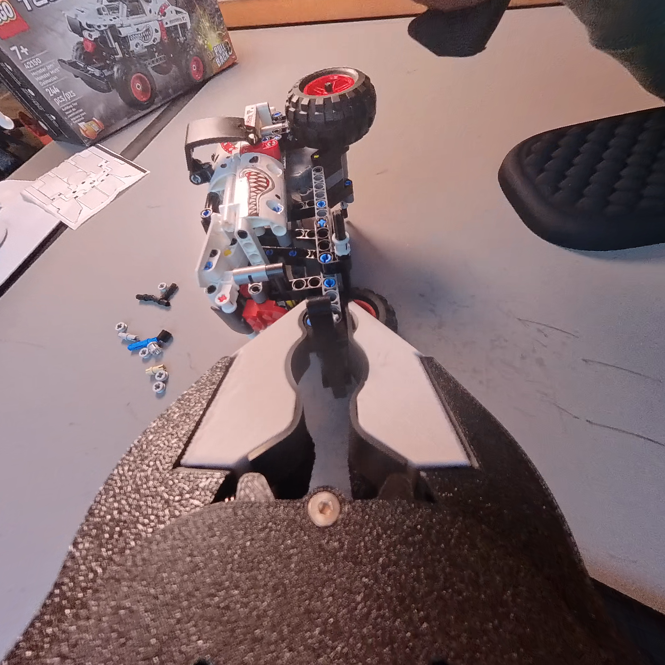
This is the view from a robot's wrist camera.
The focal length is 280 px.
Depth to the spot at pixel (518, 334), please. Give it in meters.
About 0.181 m from the camera.
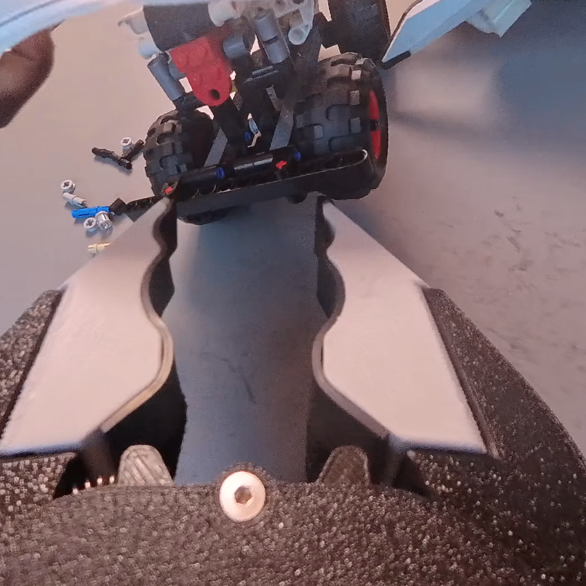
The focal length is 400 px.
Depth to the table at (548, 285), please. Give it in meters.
About 0.178 m from the camera.
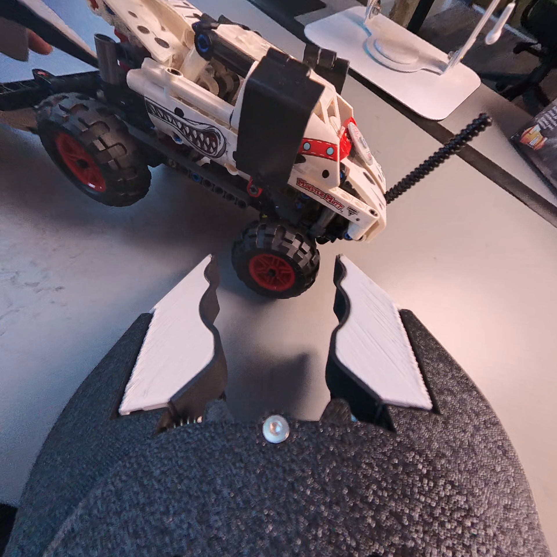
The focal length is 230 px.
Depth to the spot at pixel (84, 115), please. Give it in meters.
About 0.113 m from the camera.
